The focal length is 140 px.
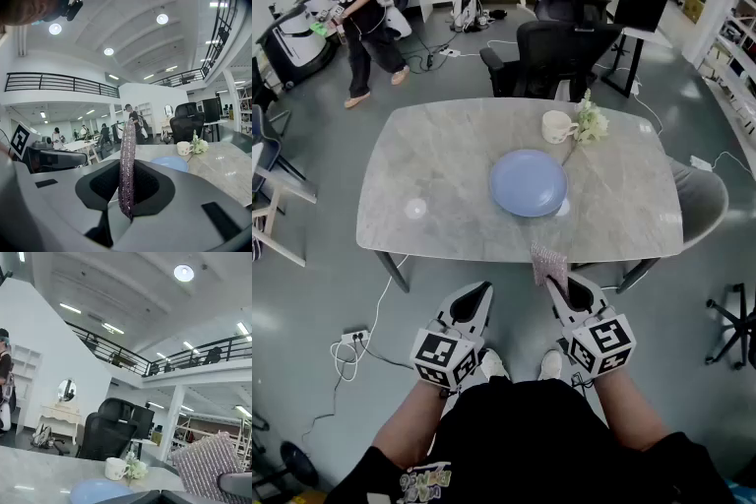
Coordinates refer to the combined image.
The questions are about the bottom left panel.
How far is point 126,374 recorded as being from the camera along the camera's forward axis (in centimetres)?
572.0

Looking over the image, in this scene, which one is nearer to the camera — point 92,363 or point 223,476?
point 223,476

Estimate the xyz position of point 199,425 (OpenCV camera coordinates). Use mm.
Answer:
(2505, 1561, 4300)

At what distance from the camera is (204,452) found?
151 millimetres

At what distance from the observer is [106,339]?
6.206 meters

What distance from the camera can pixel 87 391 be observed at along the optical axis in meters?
3.941

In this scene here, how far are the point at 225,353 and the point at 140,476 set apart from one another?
375.0 cm

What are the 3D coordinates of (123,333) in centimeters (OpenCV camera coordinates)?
(-15.2, -193.4, 646.1)

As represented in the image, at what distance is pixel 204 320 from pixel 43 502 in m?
5.024

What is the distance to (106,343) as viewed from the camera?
603.4cm

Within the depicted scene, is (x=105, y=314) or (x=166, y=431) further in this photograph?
(x=105, y=314)

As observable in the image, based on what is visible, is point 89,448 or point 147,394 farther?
point 147,394

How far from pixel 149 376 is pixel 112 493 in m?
5.151

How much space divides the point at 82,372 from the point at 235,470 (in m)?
4.093

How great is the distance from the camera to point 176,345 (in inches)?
213.59

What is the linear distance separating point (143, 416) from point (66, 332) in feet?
10.472

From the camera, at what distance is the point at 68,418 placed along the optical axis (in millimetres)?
3352

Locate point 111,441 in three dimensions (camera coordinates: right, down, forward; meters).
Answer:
(-0.138, 0.530, 1.148)

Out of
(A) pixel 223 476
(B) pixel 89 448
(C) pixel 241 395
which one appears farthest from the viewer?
(C) pixel 241 395

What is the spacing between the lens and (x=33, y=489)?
14.83 inches

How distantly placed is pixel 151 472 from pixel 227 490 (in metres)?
0.852

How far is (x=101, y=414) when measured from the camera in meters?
1.064

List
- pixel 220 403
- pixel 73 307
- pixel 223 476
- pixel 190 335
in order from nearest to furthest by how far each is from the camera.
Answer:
pixel 223 476
pixel 220 403
pixel 190 335
pixel 73 307
